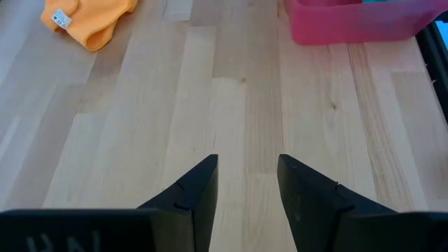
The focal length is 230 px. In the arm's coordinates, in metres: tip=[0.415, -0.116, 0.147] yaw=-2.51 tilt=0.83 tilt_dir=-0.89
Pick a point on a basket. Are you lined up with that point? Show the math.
Basket: pixel (350, 28)
Going straight down, the gripper lands at: (245, 211)
Offset right in the image ≈ 0.146 m
Offset up in the image ≈ 0.217 m
Image right, in the arm's axes = (cos(yaw), sin(yaw)) = (cos(-2.51), sin(-2.51)) = (-0.807, -0.590)
Image up, in the arm's axes = (-sin(yaw), cos(yaw)) = (0.590, -0.807)
Move = offset right × image right + offset up × image up = 0.146 × (-0.807, -0.590) + 0.217 × (0.590, -0.807) = (0.010, -0.261) m
Target = tip + move = (0.415, -0.116) + (0.010, -0.261) = (0.425, -0.377) m
Distance to move = √(0.010² + (-0.261)²) = 0.261 m
Lined up (within 0.02 m)? 0.261 ≥ 0.02, so no
